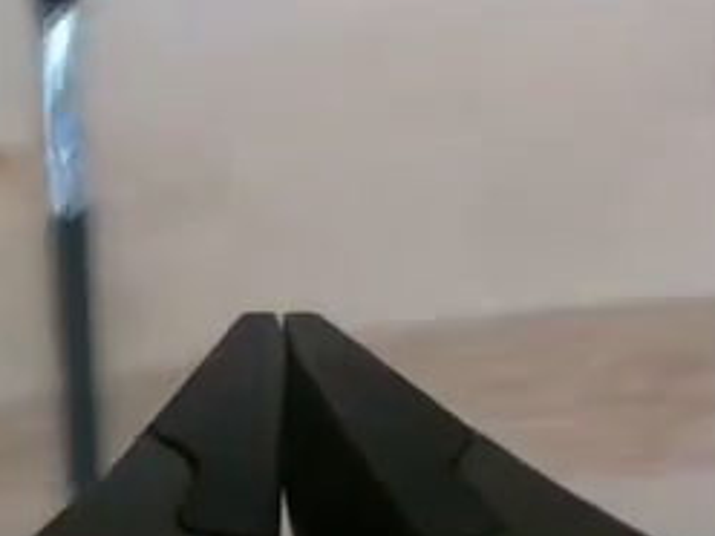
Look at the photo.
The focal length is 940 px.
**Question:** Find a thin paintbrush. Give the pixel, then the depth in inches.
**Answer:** column 61, row 200, 7.5 inches

